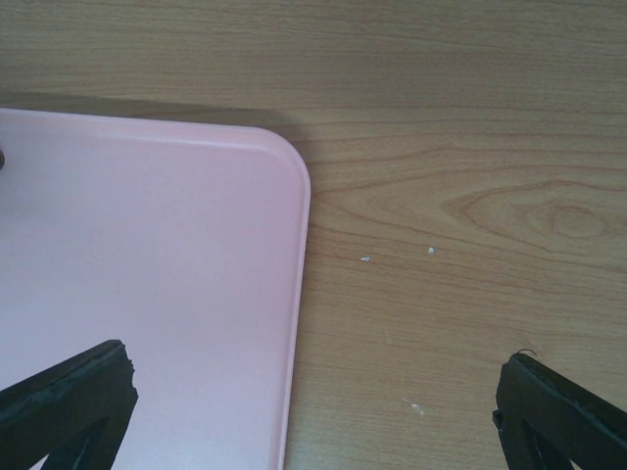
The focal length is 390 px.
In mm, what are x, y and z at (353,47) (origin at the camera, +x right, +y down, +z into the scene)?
(22, -106, 217)

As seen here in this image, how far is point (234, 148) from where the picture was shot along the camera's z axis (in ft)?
0.708

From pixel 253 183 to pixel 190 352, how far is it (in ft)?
0.329

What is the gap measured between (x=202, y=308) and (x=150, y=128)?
0.105 meters

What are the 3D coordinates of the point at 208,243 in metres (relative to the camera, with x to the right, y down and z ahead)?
(-0.059, 0.005, 0.216)

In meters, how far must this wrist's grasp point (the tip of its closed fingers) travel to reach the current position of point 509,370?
0.045

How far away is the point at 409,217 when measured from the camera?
21.0 cm

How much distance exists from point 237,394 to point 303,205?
4.32 inches

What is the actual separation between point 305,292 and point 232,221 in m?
0.056

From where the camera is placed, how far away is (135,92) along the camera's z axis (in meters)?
0.224

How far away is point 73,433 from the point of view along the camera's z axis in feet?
0.239

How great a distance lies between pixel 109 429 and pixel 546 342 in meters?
0.206

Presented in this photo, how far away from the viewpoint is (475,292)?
0.674 ft

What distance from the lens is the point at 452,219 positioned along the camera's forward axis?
0.208m

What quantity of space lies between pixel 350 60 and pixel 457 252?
123 millimetres

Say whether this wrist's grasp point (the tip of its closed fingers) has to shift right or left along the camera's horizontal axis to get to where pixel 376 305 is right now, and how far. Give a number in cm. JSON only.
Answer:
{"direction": "right", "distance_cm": 3.3}

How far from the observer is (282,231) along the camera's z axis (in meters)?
0.213

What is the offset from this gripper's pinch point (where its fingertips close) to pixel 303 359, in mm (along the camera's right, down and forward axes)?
(-7, 35, 115)

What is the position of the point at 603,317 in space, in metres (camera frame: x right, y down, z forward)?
(0.153, 0.044, 0.201)

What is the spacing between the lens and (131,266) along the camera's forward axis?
21.8 cm

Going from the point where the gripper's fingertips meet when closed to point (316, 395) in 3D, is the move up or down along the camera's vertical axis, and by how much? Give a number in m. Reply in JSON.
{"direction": "down", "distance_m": 0.054}

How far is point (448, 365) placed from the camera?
20.5cm
